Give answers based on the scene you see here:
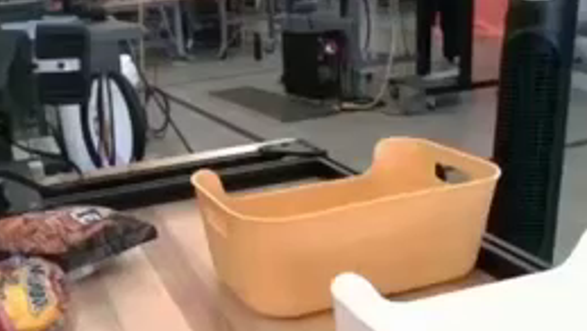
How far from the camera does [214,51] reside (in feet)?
17.181

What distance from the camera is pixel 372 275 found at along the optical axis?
53.4 centimetres

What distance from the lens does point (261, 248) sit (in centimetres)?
49.3

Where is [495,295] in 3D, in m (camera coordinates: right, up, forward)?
(0.114, -0.076, 0.434)

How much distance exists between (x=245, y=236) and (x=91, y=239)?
171mm

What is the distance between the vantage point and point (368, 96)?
15.413 feet

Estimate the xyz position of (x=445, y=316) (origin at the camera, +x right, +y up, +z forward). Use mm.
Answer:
(84, -85, 419)

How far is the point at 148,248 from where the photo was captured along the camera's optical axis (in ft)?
2.156

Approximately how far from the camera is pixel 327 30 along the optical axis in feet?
15.126

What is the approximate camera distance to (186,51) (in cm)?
519.4

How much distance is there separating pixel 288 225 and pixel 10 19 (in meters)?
0.284

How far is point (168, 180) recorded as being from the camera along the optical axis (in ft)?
2.715

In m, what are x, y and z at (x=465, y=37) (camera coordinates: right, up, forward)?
(0.992, 0.741, 4.665)

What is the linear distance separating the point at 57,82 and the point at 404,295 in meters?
0.321

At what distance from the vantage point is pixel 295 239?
497mm
